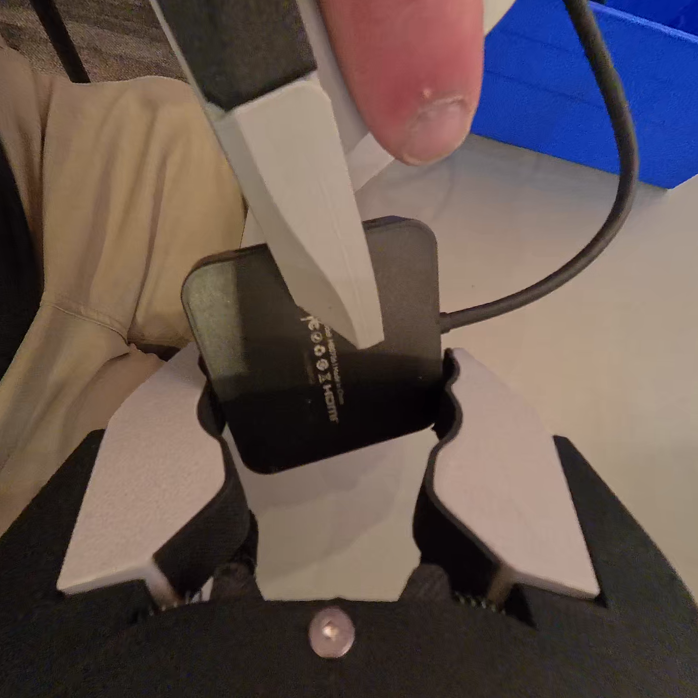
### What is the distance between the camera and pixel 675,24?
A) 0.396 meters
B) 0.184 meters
A

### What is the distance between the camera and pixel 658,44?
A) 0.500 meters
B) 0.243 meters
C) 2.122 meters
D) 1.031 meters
B

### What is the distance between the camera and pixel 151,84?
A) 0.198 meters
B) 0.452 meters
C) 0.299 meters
C

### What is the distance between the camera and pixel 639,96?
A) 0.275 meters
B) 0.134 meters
A

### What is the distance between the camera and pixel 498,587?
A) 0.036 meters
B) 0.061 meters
B

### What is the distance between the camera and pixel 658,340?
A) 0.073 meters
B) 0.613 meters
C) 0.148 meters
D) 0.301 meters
D

